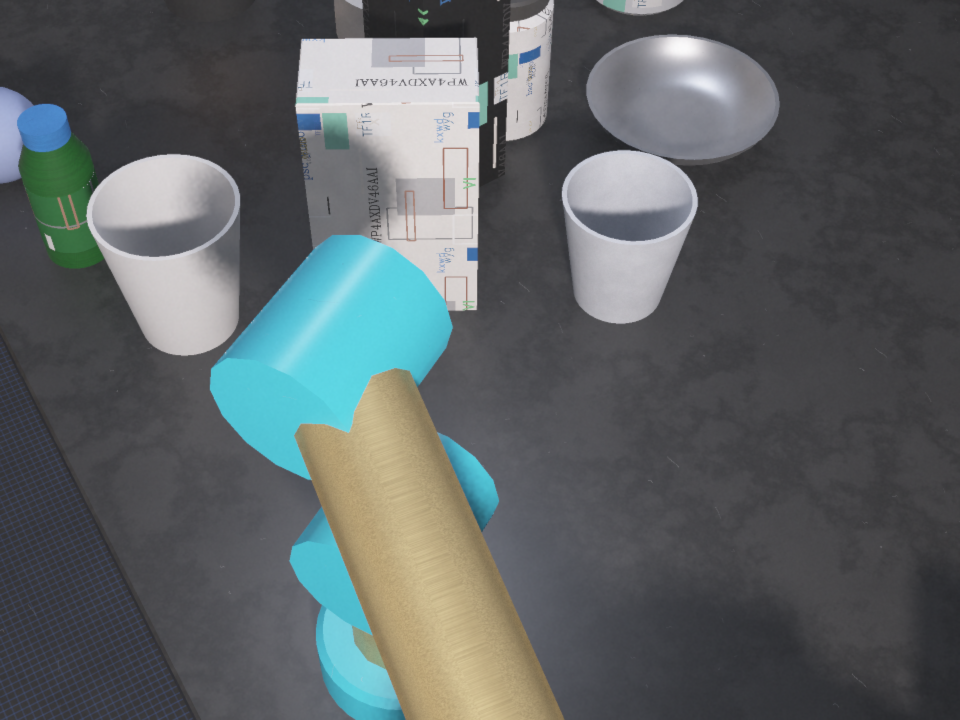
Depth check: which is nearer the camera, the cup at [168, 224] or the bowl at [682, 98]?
The cup.
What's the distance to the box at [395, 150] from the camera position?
About 773 millimetres.
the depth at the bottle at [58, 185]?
About 845 millimetres.
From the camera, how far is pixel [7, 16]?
About 1076 millimetres.
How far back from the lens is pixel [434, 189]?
About 797 millimetres.
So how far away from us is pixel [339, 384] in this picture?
About 505 millimetres.
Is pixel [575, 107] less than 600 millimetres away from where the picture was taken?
No.
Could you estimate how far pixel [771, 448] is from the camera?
About 815 millimetres.
